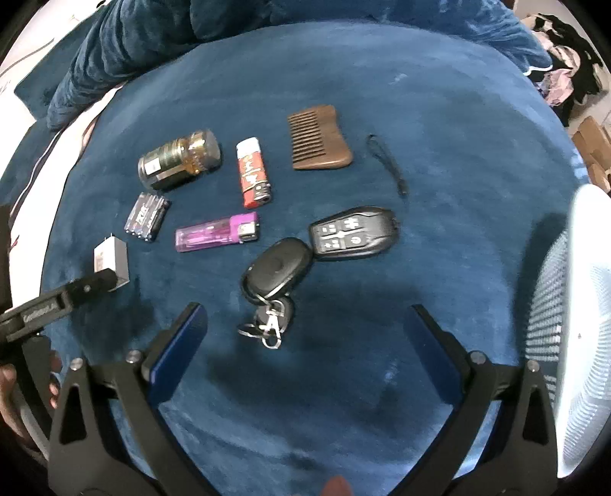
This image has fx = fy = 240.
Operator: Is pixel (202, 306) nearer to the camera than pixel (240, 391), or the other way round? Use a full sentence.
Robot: Of pixel (202, 306) and pixel (240, 391), the one nearer the lens is pixel (202, 306).
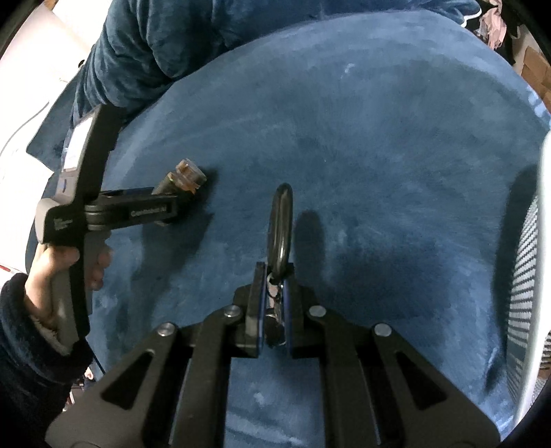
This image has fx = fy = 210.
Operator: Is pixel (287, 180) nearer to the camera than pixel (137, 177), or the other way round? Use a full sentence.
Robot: Of pixel (287, 180) and pixel (137, 177), the one nearer the lens is pixel (287, 180).
